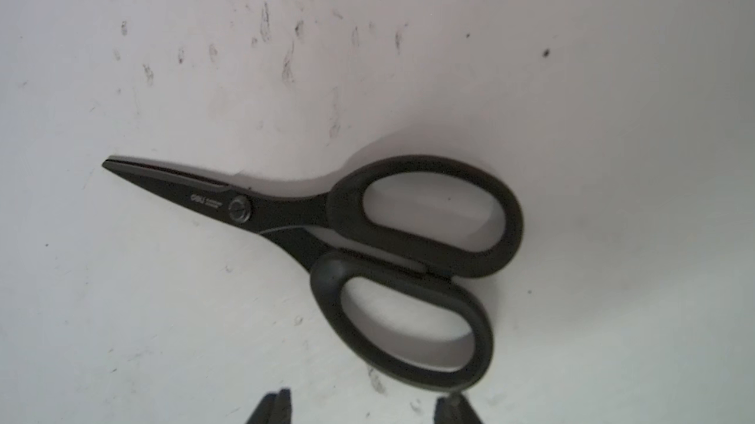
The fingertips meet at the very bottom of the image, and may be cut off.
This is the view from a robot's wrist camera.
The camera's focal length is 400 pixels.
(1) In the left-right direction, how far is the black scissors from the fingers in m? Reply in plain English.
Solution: For the black scissors: 0.029 m to the left.
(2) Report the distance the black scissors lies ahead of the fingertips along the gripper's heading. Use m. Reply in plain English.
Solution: Still 0.065 m.
